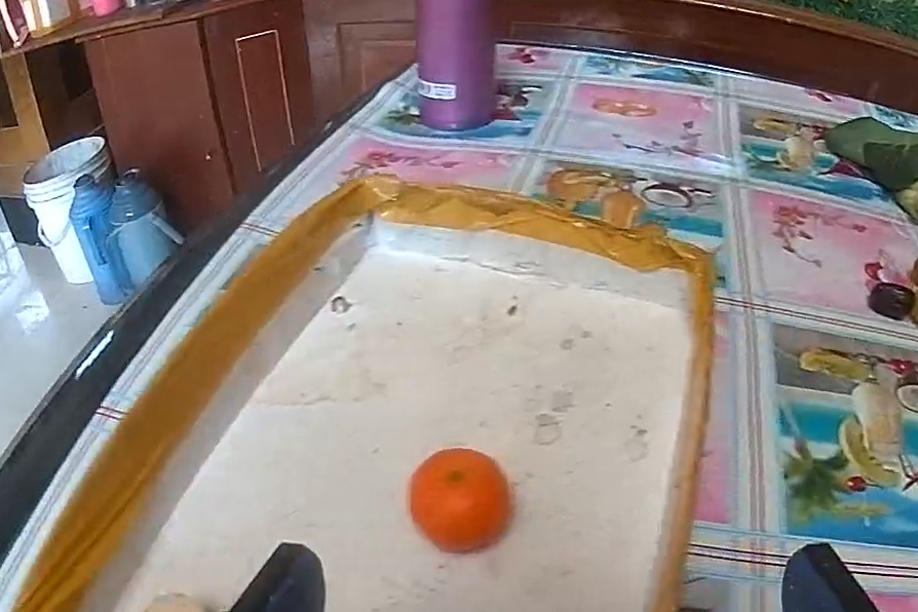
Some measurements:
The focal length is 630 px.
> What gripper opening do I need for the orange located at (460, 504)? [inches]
1.3 in
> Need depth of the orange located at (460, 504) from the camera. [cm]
19.8 cm
